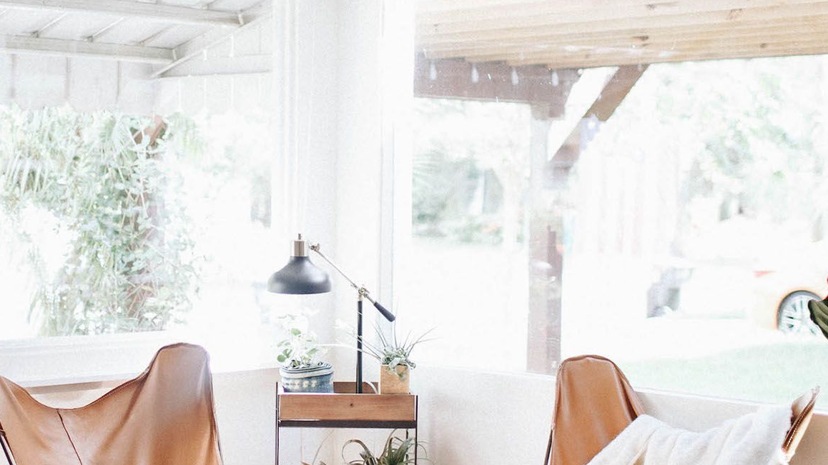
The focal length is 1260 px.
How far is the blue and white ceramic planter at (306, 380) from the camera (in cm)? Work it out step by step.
Edge pixels: (280, 376), (333, 376)
Actual span ≈ 17.7 cm
Span in pixels = 333 − 280 = 53 px
Depth = focal length × actual span ÷ span in pixels = 1260 × 17.7 ÷ 53 = 420.8 cm
